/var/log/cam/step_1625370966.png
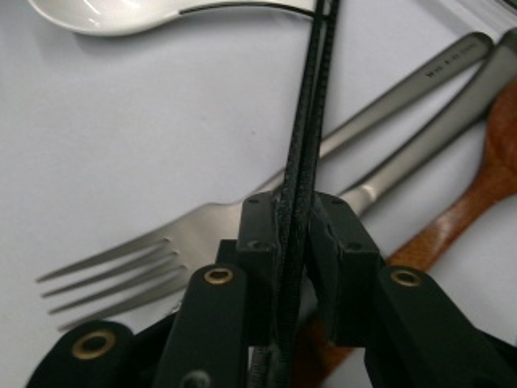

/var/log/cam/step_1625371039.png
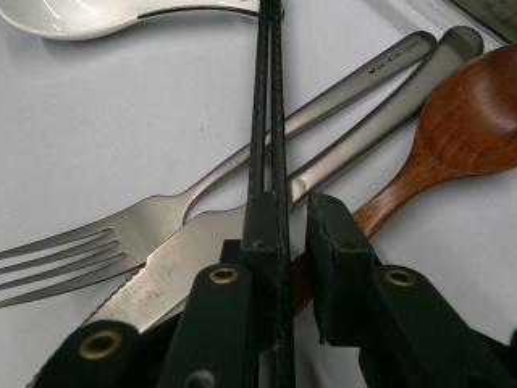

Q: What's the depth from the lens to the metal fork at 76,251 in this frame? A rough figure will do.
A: 12 cm
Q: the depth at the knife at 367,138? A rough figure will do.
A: 13 cm
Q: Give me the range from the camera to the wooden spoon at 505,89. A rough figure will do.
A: 12 cm
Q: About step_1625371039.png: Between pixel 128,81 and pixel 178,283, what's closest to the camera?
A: pixel 178,283
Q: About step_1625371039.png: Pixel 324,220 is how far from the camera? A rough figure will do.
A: 8 cm
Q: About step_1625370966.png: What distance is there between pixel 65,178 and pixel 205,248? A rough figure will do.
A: 7 cm
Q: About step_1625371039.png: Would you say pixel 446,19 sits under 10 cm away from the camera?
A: no
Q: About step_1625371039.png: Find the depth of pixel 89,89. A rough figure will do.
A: 16 cm
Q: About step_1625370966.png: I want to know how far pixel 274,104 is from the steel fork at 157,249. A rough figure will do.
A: 7 cm
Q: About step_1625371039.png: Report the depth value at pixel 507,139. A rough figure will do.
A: 12 cm
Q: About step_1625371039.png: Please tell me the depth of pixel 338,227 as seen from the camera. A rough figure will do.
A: 8 cm
